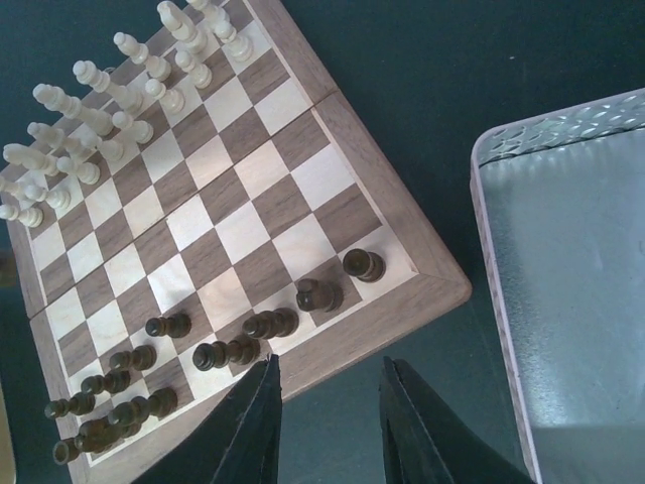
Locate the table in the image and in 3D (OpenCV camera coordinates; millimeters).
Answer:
[423,82], at (67, -102, 249)

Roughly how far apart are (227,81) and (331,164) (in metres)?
0.104

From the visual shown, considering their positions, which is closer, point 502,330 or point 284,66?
point 502,330

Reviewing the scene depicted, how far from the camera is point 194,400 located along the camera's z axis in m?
0.241

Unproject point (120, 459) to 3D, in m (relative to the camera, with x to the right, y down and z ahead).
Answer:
(-0.128, 0.140, 0.253)

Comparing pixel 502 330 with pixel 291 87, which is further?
pixel 291 87

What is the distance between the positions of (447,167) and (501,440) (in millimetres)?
151

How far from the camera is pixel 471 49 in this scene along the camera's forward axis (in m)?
0.241

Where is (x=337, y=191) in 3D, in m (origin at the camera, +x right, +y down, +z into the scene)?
(0.011, -0.030, 0.230)

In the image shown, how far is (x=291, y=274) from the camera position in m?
0.231

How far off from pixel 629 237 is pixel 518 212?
0.170ft

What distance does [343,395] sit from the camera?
0.234 meters

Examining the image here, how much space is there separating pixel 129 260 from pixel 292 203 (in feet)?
0.421

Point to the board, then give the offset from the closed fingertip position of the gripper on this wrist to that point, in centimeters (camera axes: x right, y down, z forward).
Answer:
(264,207), offset (-3.6, -5.6, 14.9)

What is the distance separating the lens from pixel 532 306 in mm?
204

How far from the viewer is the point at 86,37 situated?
0.376 meters

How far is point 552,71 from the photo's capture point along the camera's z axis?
223mm

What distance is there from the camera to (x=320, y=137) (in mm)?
239

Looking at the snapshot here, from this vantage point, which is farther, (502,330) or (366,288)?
(366,288)
